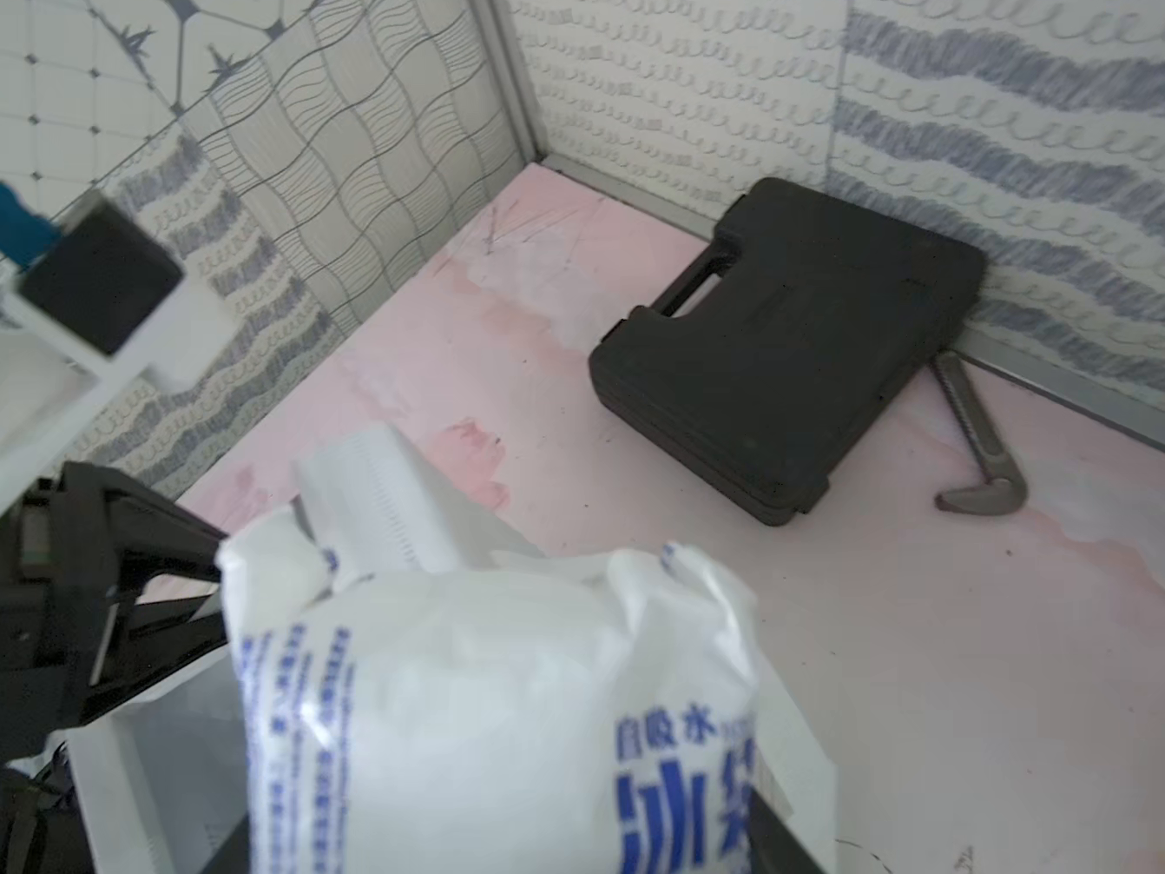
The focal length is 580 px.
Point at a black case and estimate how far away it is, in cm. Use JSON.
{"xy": [754, 385], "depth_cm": 41.5}
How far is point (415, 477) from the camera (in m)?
0.205
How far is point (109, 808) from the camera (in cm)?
20.3
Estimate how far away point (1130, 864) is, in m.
0.294
